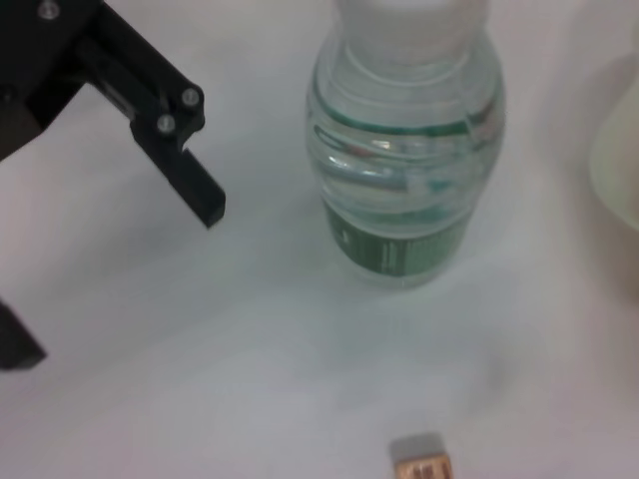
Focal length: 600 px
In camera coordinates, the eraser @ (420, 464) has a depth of 9.6 in.
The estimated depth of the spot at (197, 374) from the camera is 10.5 in.
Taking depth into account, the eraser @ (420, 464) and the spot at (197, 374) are 4.0 in apart.
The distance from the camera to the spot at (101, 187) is 11.7 in.
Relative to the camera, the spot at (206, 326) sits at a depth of 10.7 in.
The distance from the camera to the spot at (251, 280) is 10.9 in.
